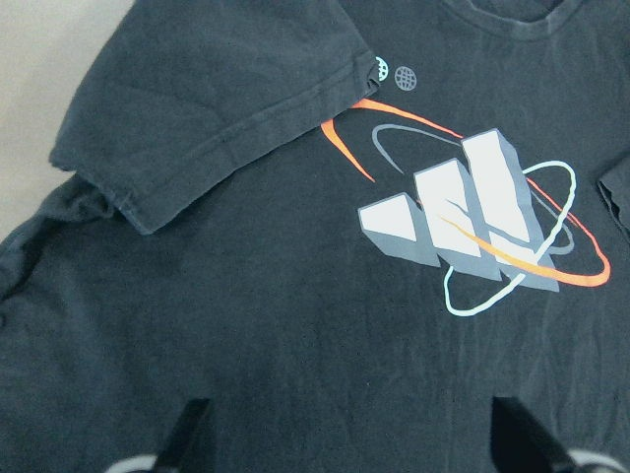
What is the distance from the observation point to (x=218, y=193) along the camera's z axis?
0.264m

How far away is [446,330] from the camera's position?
0.294 metres

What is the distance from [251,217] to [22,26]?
158 mm

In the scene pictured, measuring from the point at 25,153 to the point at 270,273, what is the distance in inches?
5.51

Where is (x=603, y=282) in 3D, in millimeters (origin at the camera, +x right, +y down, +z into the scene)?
(217, 33, 344)

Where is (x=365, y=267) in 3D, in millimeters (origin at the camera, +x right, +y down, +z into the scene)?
(31, 18, 284)

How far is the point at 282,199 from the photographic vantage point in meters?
0.277

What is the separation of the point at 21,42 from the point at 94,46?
35 millimetres

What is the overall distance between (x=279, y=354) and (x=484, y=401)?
0.139 meters

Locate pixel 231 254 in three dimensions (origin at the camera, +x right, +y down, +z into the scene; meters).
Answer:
(-0.047, 0.009, 0.260)

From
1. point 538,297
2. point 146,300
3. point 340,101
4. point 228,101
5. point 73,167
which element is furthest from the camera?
point 538,297

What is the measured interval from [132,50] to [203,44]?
39 millimetres

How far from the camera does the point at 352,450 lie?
0.259m

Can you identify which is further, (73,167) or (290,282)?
(290,282)

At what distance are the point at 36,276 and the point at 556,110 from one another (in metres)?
0.366

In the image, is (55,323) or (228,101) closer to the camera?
(55,323)

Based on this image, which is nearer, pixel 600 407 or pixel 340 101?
pixel 340 101

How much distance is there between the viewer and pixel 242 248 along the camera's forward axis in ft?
0.861

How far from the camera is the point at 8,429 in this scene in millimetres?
208

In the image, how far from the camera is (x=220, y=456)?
9.30 inches

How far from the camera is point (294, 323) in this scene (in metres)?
0.264

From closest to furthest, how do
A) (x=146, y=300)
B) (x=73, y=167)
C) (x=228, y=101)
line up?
(x=73, y=167)
(x=146, y=300)
(x=228, y=101)

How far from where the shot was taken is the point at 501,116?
332 mm
